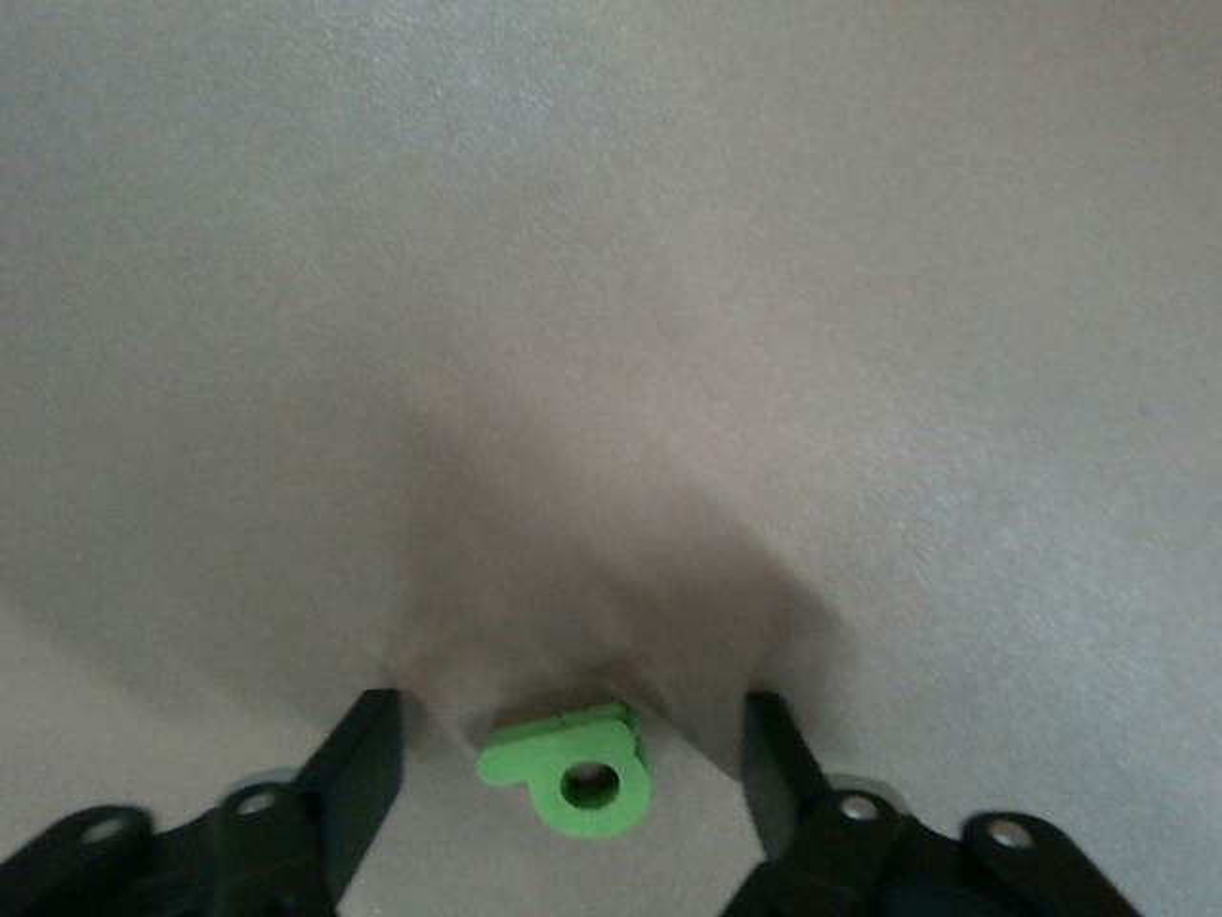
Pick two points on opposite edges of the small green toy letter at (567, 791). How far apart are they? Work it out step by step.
Actual size ≈ 2.4 cm
Opposite edges: (550, 716), (577, 836)
Size in the image = √((577 - 550)² + (836 - 716)²) = 123 px
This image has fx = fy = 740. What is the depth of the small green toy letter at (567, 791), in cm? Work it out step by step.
Depth = focal length · actual size / size in the image = 740 · 2.4 / 123 = 14.4 cm
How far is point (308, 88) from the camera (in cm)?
13.3
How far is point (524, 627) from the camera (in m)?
0.15
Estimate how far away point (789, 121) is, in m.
0.13
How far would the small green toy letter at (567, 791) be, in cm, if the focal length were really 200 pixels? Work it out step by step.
Depth = focal length · actual size / size in the image = 200 · 2.4 / 123 = 3.9 cm
